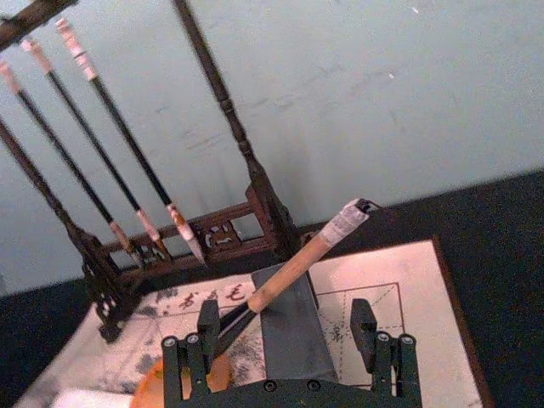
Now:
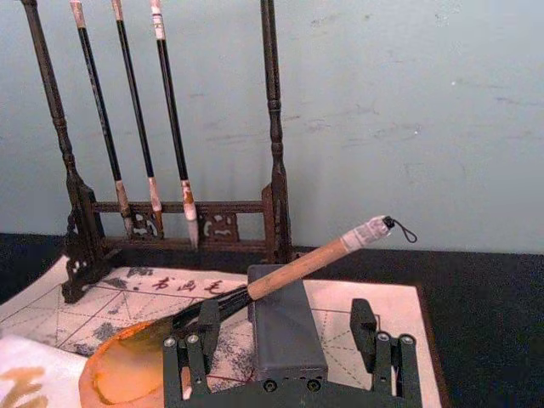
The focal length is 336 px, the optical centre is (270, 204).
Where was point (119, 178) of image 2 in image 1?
[111, 219]
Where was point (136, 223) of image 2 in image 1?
[144, 255]
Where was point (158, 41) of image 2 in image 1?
[91, 81]
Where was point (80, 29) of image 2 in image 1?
[18, 93]
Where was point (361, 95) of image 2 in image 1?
[321, 56]
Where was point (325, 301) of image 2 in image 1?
[341, 280]
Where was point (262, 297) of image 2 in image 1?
[265, 308]
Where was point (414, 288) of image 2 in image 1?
[430, 242]
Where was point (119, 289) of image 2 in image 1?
[151, 317]
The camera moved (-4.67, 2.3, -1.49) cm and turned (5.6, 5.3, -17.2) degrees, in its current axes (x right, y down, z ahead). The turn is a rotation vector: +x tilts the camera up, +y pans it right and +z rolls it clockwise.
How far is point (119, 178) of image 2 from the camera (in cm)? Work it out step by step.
In image 1: (111, 219)
Lens distortion: small
Corrected for the turn = (111, 219) rotated by (-5.6, -5.3, 17.2) degrees = (69, 198)
Disparity in x = 69 − 119 = -50 px
Pixels from centre = 69 − 270 = -201 px
Depth = (focal length × move right − pixels from centre × move ahead) ÷ disparity = (336 × (-4.67) − (-201) × (-1.49)) ÷ (-50) = (-1569.12 − 299.49) ÷ (-50) = -1868.61 ÷ (-50) = 37.4 cm
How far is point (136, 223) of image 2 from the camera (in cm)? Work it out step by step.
In image 1: (144, 255)
Lens distortion: small
Corrected for the turn = (144, 255) rotated by (-5.6, -5.3, 17.2) degrees = (90, 245)
Disparity in x = 90 − 136 = -46 px
Pixels from centre = 90 − 270 = -180 px
Depth = (focal length × move right − pixels from centre × move ahead) ÷ disparity = (336 × (-4.67) − (-180) × (-1.49)) ÷ (-46) = (-1569.12 − 268.2) ÷ (-46) = -1837.32 ÷ (-46) = 39.9 cm
